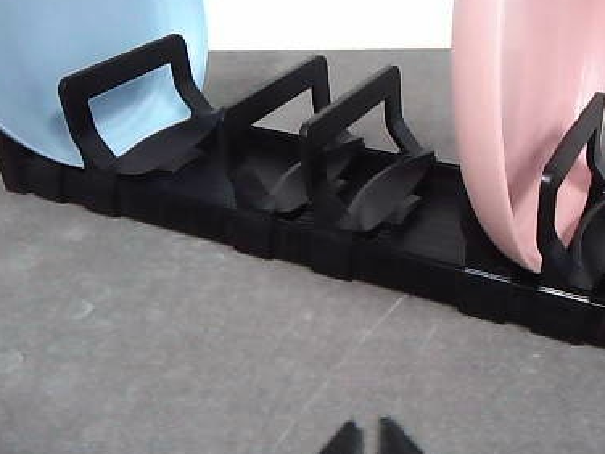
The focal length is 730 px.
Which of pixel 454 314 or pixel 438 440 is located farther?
pixel 454 314

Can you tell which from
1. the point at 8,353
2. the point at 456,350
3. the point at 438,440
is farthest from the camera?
the point at 8,353

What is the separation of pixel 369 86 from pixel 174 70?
6.22 inches

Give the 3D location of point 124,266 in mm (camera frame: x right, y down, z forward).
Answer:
(-95, 22, 401)

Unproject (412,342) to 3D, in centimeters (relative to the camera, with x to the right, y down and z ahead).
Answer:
(5.0, 5.2, 32.6)

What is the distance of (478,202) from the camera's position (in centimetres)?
28.8

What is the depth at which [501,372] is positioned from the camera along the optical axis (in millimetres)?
304

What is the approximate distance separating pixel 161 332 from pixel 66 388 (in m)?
0.05

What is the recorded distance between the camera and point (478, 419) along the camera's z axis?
0.28 m

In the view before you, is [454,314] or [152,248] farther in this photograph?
[152,248]

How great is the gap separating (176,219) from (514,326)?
0.20 meters

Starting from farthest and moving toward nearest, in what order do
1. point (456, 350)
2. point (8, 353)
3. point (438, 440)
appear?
point (8, 353) → point (456, 350) → point (438, 440)

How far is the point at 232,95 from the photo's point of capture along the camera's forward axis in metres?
0.61

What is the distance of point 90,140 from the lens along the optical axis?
444 mm

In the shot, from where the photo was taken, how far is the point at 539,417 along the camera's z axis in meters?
0.28

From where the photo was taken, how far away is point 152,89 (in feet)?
1.65

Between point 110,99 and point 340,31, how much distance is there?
11.61 inches

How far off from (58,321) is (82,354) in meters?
0.03

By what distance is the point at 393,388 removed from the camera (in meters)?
0.30

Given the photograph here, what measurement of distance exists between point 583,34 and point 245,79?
32.2cm

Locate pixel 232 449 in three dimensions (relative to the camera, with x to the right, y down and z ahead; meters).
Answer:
(-0.027, 0.086, 0.279)

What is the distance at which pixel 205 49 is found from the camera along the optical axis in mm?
536

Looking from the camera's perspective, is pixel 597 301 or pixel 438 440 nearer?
pixel 438 440
